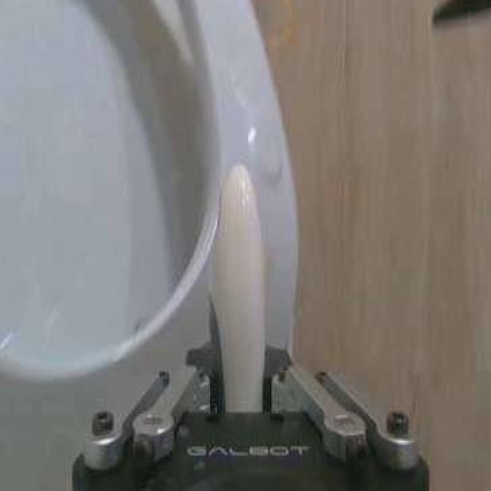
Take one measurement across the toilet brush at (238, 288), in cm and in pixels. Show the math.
Physical size ~ 2.1 cm
Edge pixels: (212, 288), (265, 288)
Size in the image = 265 - 212 = 53 px
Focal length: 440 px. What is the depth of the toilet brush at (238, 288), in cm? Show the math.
Depth = focal length * physical size / size in the image = 440 * 2.1 / 53 = 17.4 cm
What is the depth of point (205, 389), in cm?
15.7
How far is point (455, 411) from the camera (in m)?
0.527
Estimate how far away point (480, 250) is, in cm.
53.5
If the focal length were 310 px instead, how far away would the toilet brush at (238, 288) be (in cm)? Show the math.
Depth = focal length * physical size / size in the image = 310 * 2.1 / 53 = 12.3 cm
